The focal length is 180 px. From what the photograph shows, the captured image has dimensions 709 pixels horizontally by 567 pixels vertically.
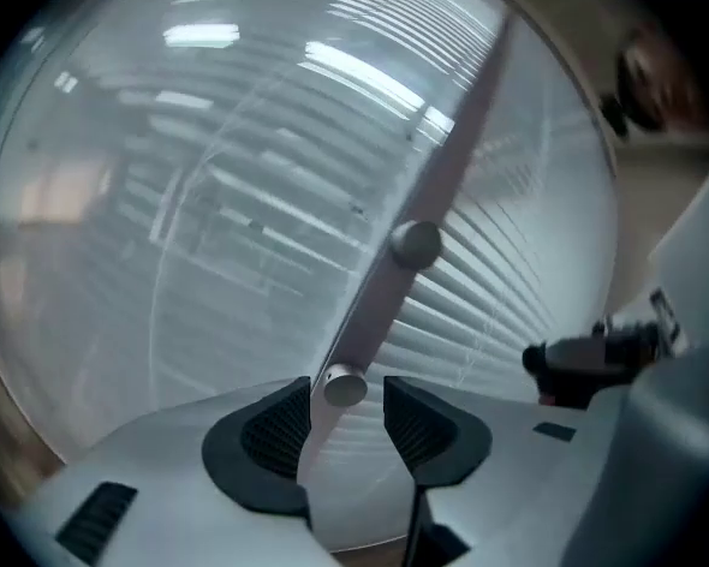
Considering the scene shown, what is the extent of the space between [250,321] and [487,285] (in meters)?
0.22

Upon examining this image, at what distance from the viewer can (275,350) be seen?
13.2cm

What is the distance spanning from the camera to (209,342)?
0.12 meters

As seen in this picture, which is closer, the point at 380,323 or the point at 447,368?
the point at 380,323

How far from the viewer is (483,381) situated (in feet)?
0.65

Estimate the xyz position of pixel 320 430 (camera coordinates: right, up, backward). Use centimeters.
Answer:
(-2.4, -10.7, -10.8)

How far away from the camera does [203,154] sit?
89 mm

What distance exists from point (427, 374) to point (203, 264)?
0.22m

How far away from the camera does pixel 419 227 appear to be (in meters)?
0.09

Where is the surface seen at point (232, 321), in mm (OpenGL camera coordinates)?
(-92, -28, -119)

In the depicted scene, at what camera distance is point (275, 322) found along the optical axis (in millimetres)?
128

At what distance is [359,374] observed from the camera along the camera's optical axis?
0.10 meters

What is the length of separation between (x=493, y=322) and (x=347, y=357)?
0.18 m

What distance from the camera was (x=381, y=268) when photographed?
0.10 m

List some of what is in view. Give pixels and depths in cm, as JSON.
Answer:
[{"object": "small round silver knob", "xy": [344, 387], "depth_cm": 10.7}]

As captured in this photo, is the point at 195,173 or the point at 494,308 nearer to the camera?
the point at 195,173
